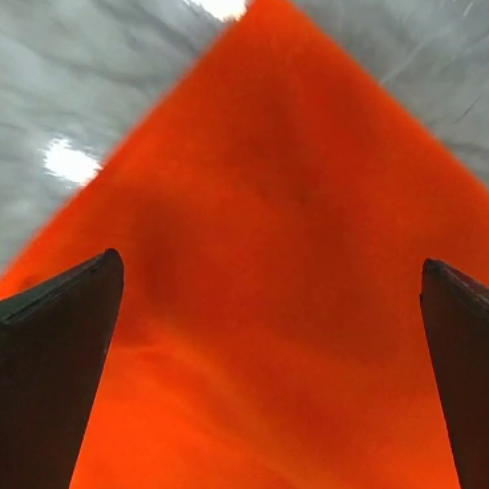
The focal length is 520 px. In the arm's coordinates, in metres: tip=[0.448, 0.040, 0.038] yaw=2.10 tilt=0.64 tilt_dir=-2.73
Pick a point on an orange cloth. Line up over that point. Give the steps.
Orange cloth: pixel (275, 206)
Going straight down, the gripper lands at: (266, 244)
Error right in the image ≈ 0.003 m
Error up in the image ≈ 0.012 m
Image right, in the arm's axes = (cos(yaw), sin(yaw)) = (cos(2.10), sin(2.10)) = (-0.505, 0.863)
Image up, in the arm's axes = (-sin(yaw), cos(yaw)) = (-0.863, -0.505)
Move = error right · image right + error up · image up = 0.003 · (-0.505, 0.863) + 0.012 · (-0.863, -0.505) = (-0.012, -0.003) m
Goal = tip + move = (0.448, 0.040) + (-0.012, -0.003) = (0.436, 0.037) m
Distance to move = √((-0.012)² + (-0.003)²) = 0.012 m
Lined up already (within 0.02 m)? 0.012 < 0.02, so yes
